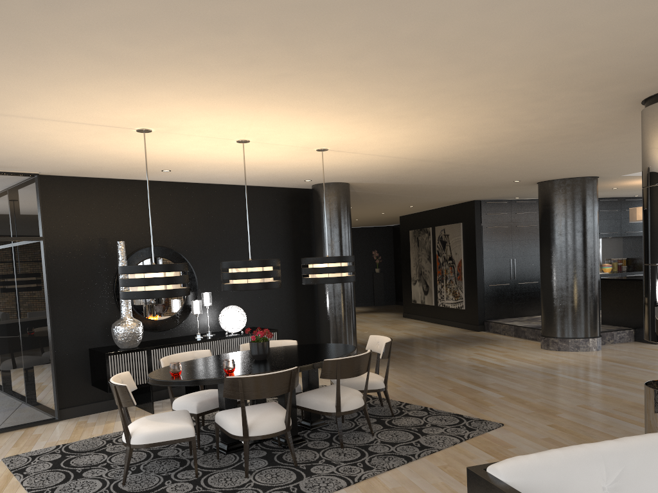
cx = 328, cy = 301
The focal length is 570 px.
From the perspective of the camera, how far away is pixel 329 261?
213 inches

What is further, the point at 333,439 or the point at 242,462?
the point at 333,439

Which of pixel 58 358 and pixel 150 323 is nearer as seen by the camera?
pixel 58 358

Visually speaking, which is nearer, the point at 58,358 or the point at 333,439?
the point at 333,439

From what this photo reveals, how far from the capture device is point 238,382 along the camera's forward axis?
14.0ft

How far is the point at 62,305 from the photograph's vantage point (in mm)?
6361

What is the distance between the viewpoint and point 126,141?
4827mm

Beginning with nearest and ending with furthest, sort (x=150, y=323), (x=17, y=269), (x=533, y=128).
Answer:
(x=533, y=128)
(x=17, y=269)
(x=150, y=323)

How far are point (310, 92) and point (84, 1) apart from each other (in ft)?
5.41

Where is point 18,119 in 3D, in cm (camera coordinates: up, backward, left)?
(127, -397, 217)

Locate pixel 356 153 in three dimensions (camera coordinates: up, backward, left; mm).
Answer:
(1535, -5914, -291)

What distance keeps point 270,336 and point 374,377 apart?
1273 mm

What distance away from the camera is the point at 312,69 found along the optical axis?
128 inches

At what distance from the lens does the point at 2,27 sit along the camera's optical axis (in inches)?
98.6

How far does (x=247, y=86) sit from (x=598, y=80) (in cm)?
230

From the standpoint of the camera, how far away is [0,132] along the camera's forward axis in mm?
4316

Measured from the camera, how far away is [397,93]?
12.5 feet

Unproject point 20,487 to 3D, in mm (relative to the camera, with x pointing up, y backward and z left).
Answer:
(-1453, -4409, 2395)

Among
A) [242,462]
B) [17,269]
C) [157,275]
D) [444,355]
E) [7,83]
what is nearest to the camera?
[7,83]

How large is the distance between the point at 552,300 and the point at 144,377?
637 centimetres

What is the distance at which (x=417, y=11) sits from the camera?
8.38 ft

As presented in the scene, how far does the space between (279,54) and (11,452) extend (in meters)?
4.48

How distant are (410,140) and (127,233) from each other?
3574 mm
